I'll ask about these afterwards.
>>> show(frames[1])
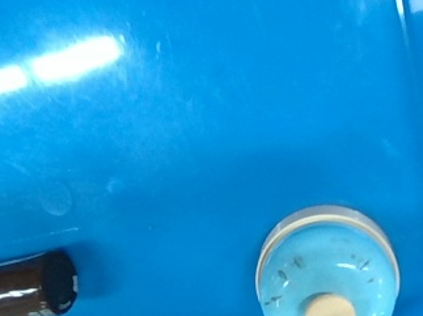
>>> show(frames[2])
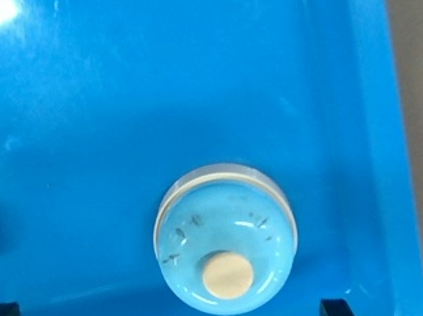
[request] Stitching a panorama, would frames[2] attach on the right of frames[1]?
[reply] yes
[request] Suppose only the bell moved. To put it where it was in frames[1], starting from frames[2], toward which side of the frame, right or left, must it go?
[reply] right
